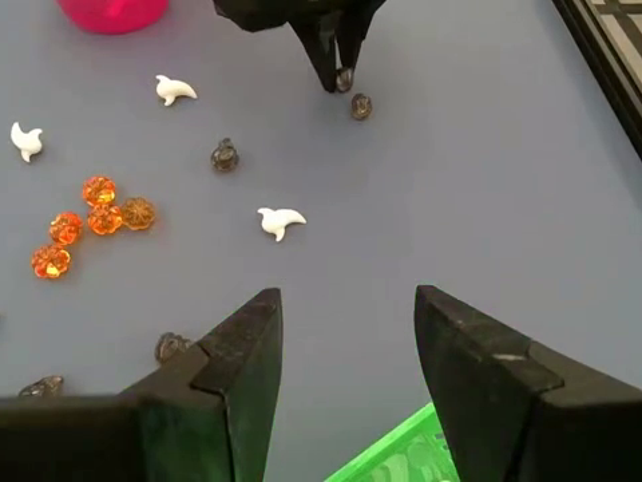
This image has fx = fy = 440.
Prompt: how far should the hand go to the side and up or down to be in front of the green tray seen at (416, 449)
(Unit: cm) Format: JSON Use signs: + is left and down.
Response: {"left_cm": -4.9, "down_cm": 13.1}

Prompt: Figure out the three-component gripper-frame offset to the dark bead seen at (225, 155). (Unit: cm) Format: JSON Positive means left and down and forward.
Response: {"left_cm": 7.1, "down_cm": -0.1, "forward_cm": 23.5}

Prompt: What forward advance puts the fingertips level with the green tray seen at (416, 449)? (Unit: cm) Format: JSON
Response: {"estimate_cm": 8.5}

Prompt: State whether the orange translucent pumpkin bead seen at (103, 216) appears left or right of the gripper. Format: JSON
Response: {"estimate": "left"}

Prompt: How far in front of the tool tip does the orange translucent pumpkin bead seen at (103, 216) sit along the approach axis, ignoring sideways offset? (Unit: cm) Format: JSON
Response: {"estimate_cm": 19.4}

